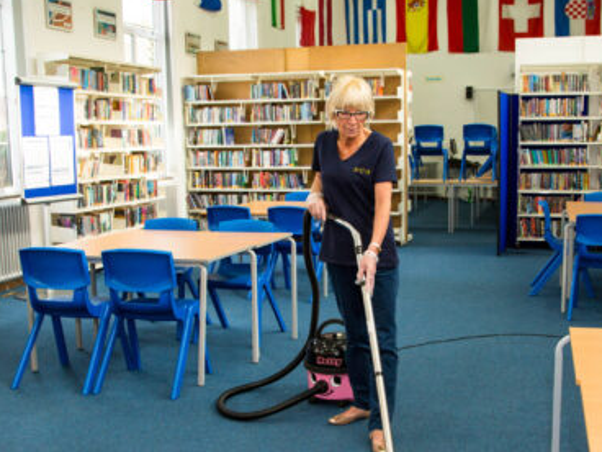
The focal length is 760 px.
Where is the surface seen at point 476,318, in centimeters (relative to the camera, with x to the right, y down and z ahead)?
(133, 70, 563)

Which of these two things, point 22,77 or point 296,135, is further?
point 296,135

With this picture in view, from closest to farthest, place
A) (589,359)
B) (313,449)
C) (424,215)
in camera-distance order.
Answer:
(589,359) < (313,449) < (424,215)

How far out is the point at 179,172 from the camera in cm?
1009

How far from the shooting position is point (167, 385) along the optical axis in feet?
14.0

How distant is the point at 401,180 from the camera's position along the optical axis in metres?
9.37

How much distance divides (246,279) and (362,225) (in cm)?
221

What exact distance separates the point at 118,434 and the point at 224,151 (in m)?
6.82

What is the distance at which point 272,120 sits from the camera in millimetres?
9809

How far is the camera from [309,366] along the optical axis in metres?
3.81

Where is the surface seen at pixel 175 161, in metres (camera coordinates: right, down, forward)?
(-1.63, -0.84, 10.09)

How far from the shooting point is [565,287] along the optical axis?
5.74 meters

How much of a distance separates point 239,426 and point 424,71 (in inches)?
476

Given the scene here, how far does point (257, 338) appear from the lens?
462cm

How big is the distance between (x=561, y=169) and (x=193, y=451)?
7.10m

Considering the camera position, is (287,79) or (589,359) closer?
(589,359)

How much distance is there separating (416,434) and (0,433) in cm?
196

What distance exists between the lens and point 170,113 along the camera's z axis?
392 inches

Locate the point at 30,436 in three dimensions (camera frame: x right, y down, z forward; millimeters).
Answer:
(-1261, 984, 3602)

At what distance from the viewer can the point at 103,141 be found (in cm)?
792

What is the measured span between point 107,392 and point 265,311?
6.48 ft

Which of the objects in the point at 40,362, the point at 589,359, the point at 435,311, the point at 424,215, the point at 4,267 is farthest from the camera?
the point at 424,215

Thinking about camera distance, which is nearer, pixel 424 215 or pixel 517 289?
pixel 517 289
